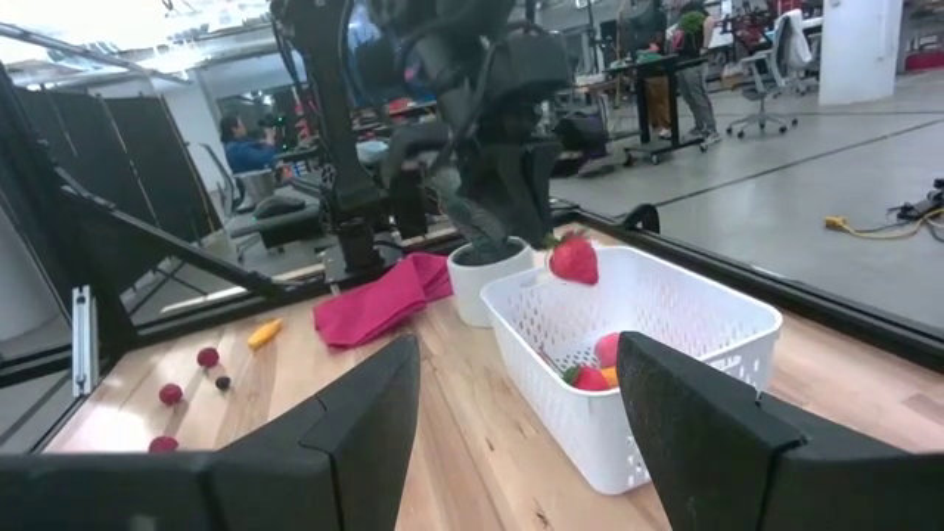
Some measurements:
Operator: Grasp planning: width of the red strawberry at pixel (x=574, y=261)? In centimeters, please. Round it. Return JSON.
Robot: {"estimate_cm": 3}
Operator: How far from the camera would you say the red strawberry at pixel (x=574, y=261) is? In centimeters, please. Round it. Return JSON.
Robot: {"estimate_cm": 32}
